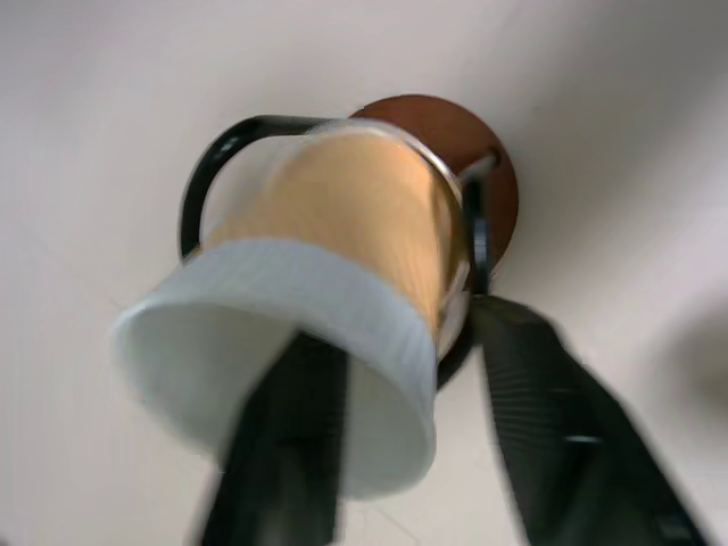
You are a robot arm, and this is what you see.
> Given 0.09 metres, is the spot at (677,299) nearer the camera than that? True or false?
False.
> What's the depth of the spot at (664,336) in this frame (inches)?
8.8 inches.
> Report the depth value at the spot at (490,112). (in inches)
8.9 inches.
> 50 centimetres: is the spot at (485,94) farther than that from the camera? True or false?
False.
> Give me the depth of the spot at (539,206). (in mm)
229 millimetres.
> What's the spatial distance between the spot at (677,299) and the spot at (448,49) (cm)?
16.9 centimetres.
